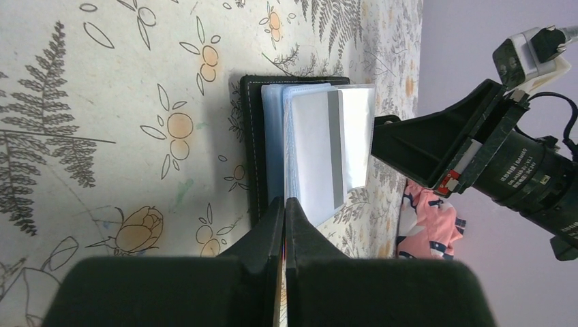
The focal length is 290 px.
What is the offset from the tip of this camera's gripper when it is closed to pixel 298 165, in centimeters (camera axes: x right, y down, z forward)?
(0.7, -1.9, 2.6)

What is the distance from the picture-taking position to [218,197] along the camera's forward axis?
0.468 feet

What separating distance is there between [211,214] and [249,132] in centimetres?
4.5

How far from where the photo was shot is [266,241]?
89 mm

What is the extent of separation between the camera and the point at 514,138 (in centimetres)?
22.9

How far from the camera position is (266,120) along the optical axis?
156 millimetres

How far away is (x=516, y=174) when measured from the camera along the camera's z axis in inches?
8.88

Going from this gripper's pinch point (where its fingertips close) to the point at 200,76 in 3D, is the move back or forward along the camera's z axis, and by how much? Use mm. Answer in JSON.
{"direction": "back", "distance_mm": 20}

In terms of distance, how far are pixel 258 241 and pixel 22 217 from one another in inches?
2.57

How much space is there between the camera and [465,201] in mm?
607

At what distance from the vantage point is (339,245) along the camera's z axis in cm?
27.9

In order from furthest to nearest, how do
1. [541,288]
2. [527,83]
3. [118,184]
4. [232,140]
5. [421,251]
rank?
[541,288]
[421,251]
[527,83]
[232,140]
[118,184]

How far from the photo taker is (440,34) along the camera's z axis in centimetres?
64.0

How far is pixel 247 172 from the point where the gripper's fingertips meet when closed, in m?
0.03

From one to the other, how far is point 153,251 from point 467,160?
227mm

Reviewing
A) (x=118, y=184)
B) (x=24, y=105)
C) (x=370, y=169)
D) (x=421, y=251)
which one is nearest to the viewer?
(x=24, y=105)

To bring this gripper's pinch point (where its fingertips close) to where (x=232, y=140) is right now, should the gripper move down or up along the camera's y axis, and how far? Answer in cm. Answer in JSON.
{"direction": "up", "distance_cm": 3.2}

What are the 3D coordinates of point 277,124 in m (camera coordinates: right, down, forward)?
(-0.007, -0.022, 0.155)

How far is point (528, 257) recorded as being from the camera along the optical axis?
0.55m

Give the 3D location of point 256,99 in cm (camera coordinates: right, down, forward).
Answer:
(-1.8, -3.5, 15.2)

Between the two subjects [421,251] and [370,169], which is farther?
[421,251]

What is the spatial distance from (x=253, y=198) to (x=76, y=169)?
8.7 cm

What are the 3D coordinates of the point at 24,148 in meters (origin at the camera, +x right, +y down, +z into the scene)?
(-0.073, -0.005, 0.079)

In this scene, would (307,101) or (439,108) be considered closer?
(307,101)

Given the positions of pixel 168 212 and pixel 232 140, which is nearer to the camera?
pixel 168 212

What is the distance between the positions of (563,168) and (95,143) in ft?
0.98

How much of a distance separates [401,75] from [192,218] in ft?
1.46
